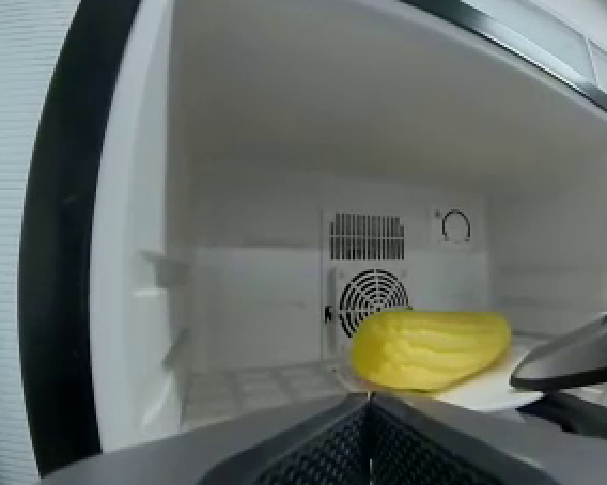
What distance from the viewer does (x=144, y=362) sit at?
9.8 cm

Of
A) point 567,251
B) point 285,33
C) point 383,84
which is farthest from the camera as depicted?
point 567,251

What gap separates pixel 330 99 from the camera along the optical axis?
0.566 feet

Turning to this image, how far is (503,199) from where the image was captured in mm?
336

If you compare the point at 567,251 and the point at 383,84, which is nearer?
the point at 383,84

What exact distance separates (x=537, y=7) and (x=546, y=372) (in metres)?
1.881

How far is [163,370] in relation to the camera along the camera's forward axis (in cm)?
12.3

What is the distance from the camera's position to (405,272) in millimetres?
327

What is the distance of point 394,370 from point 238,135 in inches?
6.95

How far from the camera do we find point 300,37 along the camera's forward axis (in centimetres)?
12.7

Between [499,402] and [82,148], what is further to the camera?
[499,402]

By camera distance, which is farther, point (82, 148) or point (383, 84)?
point (383, 84)

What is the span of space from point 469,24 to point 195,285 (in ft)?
0.862

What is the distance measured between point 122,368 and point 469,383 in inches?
6.60

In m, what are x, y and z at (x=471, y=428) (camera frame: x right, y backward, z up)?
(0.044, -0.072, -0.052)

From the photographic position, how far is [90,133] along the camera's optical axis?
0.263ft

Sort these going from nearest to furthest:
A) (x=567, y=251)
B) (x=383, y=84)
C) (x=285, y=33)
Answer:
(x=285, y=33) < (x=383, y=84) < (x=567, y=251)

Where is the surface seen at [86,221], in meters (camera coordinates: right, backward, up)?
(-0.056, -0.079, 0.005)

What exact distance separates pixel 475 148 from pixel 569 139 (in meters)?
0.079

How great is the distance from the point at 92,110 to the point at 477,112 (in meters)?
0.198

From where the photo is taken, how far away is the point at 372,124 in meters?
0.200

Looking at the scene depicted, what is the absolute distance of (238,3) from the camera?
0.109 meters

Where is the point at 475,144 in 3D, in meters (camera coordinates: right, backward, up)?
(0.132, -0.221, 0.078)
